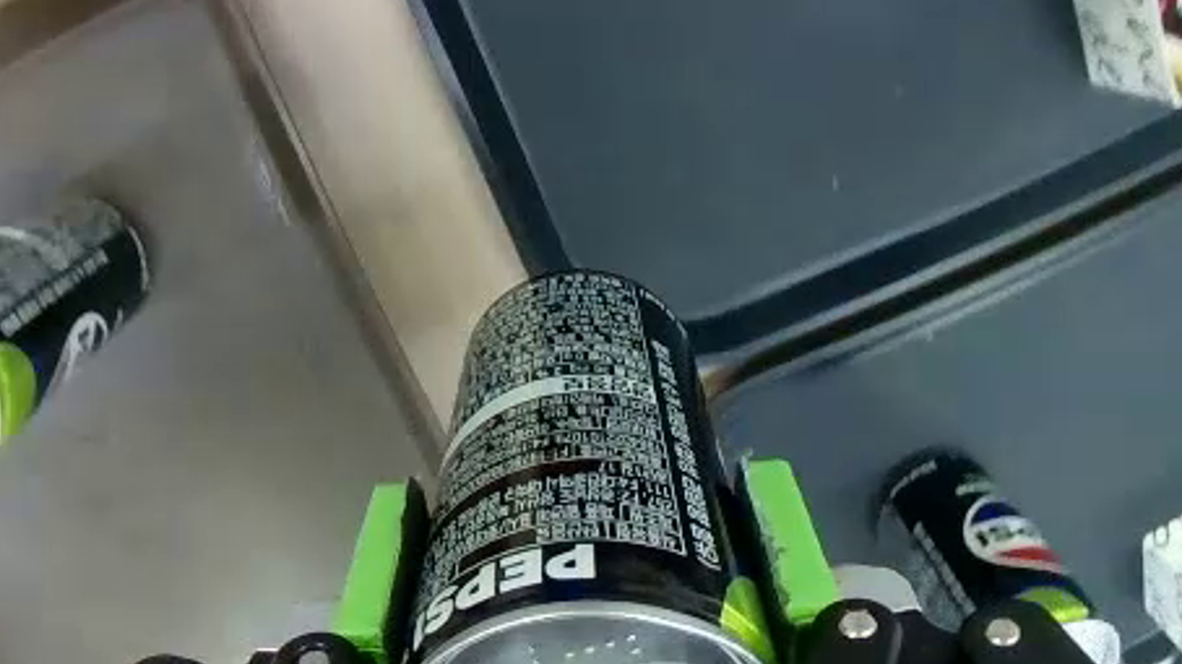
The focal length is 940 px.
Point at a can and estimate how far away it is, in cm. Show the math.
Position in the image: (568, 412)
Endpoints: (425, 554), (738, 554)
Span in the image = 738 - 425 = 313 px
Actual span: about 4.1 cm
Distance = focal length * actual span / span in the image = 940 * 4.1 / 313 = 12.3 cm
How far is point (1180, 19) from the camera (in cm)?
24.2
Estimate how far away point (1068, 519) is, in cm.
37.0
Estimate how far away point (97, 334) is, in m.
0.262
